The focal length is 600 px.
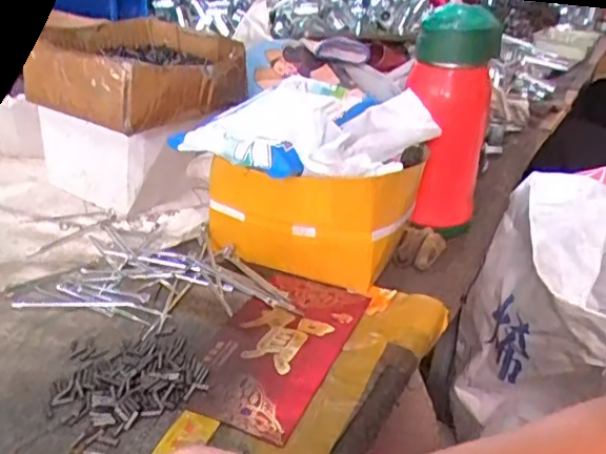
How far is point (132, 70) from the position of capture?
19.10 inches

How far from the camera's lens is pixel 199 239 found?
0.534m

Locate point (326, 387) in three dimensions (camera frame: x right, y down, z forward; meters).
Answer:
(0.015, 0.105, 0.390)

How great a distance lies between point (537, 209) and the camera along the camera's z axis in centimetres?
63.2

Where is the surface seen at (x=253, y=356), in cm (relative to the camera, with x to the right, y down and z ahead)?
(-3.4, 8.9, 40.7)

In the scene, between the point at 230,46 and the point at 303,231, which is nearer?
the point at 303,231

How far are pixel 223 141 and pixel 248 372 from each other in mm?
176

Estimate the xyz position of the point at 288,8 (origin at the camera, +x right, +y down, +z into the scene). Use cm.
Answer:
(-2.2, -34.3, 93.5)

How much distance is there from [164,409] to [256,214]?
0.178 metres

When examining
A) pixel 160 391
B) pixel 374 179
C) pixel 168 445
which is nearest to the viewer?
pixel 168 445

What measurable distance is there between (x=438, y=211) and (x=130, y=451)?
0.377 meters

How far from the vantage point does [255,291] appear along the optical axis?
1.557 feet

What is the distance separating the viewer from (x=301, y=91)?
0.547 m

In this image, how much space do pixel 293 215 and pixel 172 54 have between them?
0.271m

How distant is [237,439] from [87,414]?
0.297 ft

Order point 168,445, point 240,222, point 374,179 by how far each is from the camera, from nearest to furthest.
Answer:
point 168,445 < point 374,179 < point 240,222

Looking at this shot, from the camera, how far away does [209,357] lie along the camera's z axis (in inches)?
16.12

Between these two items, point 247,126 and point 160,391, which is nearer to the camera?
point 160,391

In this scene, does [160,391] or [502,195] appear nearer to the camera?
[160,391]

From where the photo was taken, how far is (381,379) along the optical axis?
1.299 ft

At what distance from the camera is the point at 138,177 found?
0.563 m

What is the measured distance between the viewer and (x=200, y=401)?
0.374 metres

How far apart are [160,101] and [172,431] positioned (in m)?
0.280
